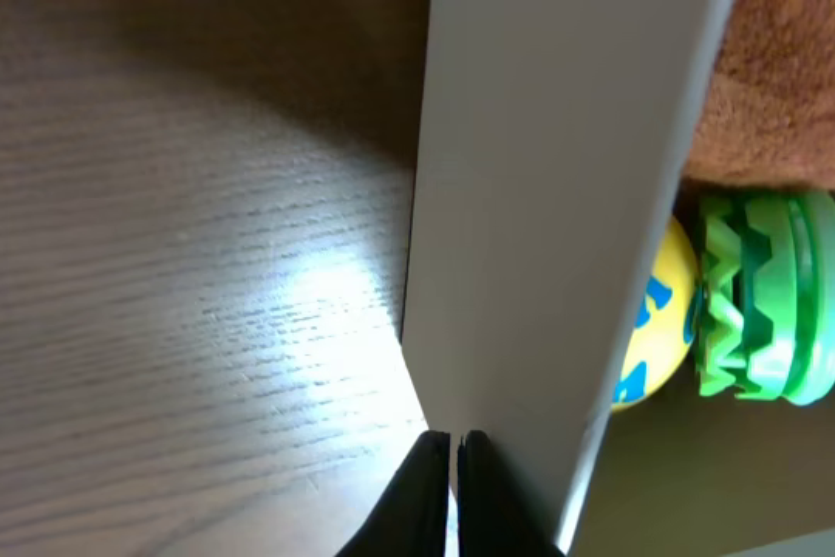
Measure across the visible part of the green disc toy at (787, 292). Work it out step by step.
True size ≈ 5.5 cm
Edges: (784, 396), (791, 193)
Size in pixels = √((791 - 784)² + (396 - 193)²) = 203 px
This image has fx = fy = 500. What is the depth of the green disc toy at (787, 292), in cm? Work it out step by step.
Depth = focal length · true size / size in pixels = 500 · 5.5 / 203 = 13.5 cm
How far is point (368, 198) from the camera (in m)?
0.149
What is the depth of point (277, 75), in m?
0.127
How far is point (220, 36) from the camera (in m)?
0.120
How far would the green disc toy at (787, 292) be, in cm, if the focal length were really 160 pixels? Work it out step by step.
Depth = focal length · true size / size in pixels = 160 · 5.5 / 203 = 4.3 cm
